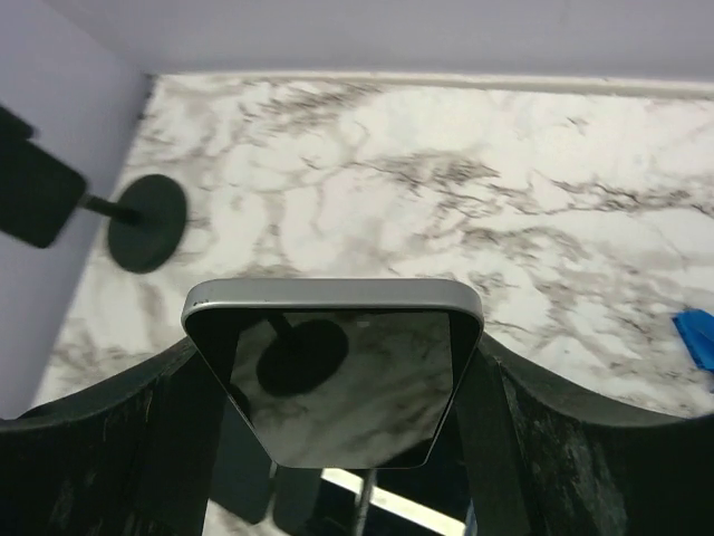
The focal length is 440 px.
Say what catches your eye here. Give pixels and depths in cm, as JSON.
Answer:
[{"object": "phone", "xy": [335, 357], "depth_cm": 11.3}]

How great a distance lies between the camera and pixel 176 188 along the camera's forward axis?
0.470 m

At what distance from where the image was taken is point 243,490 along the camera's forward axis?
35.7cm

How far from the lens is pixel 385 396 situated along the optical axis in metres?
0.129

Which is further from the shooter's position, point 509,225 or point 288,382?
point 509,225

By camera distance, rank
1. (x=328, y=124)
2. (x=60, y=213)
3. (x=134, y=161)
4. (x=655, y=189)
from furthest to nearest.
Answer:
1. (x=134, y=161)
2. (x=328, y=124)
3. (x=60, y=213)
4. (x=655, y=189)

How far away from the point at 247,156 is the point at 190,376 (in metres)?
0.379

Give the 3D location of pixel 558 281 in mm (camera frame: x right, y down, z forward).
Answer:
(137, 8, 302)

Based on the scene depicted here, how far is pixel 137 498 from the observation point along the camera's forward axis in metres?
0.082

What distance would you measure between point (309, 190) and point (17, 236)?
0.233 m

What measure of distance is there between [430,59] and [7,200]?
1.147 ft

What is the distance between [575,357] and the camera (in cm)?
28.7

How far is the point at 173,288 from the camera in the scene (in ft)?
1.474

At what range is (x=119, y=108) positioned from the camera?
56.1cm

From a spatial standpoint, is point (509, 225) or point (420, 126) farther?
point (420, 126)

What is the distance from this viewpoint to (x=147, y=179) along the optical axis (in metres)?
0.483

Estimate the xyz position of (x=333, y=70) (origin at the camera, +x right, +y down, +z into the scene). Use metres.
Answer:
(-0.027, -0.197, 0.430)
